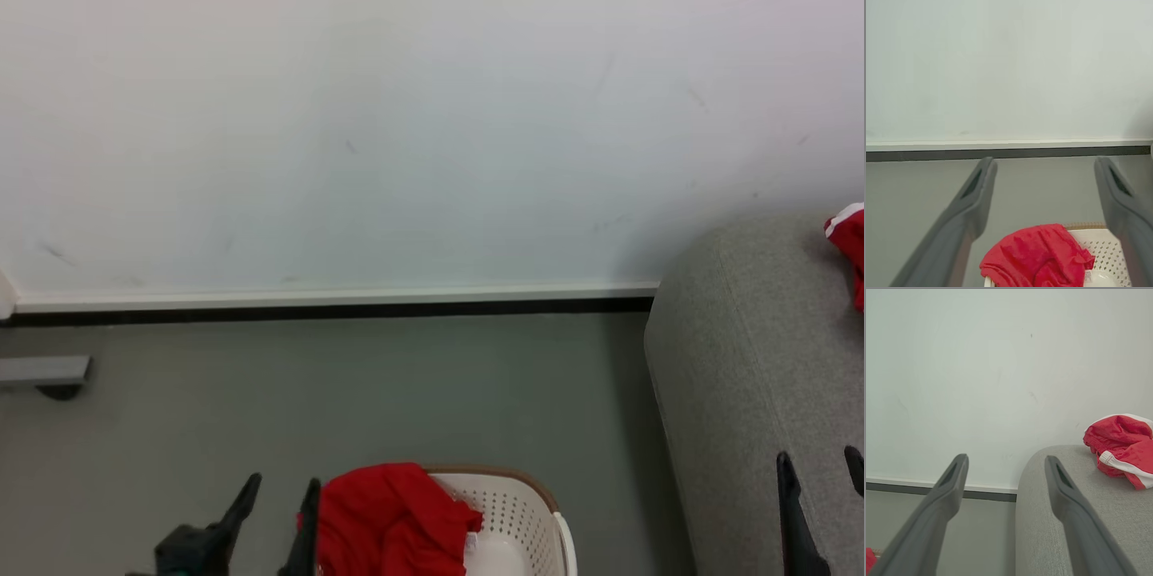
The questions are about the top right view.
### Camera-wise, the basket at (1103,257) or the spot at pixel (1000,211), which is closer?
the basket at (1103,257)

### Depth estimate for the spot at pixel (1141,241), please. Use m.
0.064 meters

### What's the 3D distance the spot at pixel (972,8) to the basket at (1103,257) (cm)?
60.3 centimeters

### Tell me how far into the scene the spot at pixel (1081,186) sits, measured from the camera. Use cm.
70.8 centimeters

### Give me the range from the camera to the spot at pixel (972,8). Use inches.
20.8 inches

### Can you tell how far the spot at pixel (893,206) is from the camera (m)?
0.654 meters

